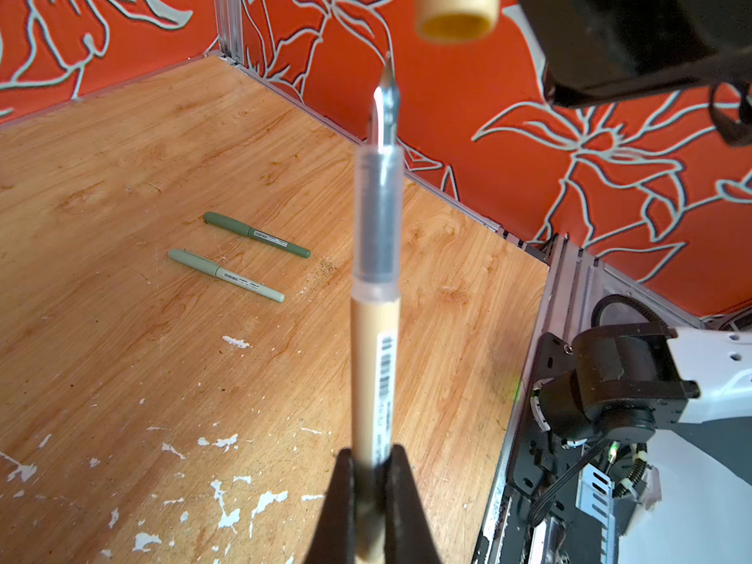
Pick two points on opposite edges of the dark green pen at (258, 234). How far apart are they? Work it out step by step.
True size ~ 13.9 cm
Edges: (204, 214), (310, 253)
Size in pixels = sqrt((310 - 204)**2 + (253 - 214)**2) = 113 px
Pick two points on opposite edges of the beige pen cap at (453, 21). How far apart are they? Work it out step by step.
True size ~ 1.3 cm
Edges: (415, 21), (496, 21)
Size in pixels = 496 - 415 = 81 px
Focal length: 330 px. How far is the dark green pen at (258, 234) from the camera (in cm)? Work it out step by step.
Depth = focal length * true size / size in pixels = 330 * 13.9 / 113 = 40.6 cm
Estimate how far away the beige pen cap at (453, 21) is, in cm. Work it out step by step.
Depth = focal length * true size / size in pixels = 330 * 1.3 / 81 = 5.3 cm
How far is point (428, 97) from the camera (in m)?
0.550
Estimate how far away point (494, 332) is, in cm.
42.9
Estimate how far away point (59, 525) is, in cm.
24.2
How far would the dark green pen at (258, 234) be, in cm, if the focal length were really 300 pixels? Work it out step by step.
Depth = focal length * true size / size in pixels = 300 * 13.9 / 113 = 36.9 cm
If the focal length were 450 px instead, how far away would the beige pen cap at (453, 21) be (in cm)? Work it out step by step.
Depth = focal length * true size / size in pixels = 450 * 1.3 / 81 = 7.2 cm
